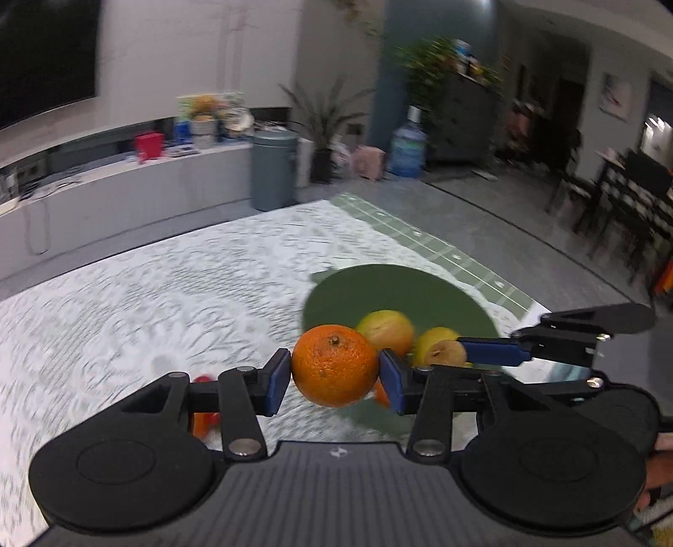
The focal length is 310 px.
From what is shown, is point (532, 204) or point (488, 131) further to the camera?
point (488, 131)

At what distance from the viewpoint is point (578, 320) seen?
155 mm

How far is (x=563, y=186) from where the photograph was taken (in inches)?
94.89

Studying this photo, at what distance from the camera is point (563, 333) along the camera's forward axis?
152 millimetres

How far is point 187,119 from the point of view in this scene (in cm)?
140.0

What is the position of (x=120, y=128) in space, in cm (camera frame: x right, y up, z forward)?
(-114.1, 80.0, 121.2)

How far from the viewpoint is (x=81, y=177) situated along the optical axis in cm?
107.6

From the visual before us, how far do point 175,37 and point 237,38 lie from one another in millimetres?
368

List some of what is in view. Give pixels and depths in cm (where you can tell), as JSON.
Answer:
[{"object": "lace tablecloth", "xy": [147, 295]}, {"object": "green plate", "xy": [404, 290], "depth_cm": 36.4}, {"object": "orange", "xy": [335, 364], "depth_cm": 13.7}]

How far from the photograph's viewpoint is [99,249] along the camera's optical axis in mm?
1157

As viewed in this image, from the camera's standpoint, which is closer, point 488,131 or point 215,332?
point 215,332

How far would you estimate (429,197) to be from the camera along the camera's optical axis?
208.4cm

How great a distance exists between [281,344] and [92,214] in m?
1.38

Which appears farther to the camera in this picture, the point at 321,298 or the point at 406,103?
the point at 406,103

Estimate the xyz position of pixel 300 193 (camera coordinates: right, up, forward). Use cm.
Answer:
(-22.6, 53.0, 184.7)

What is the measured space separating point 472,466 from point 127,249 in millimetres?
1524

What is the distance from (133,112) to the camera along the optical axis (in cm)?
119.1

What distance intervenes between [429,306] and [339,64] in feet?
6.92
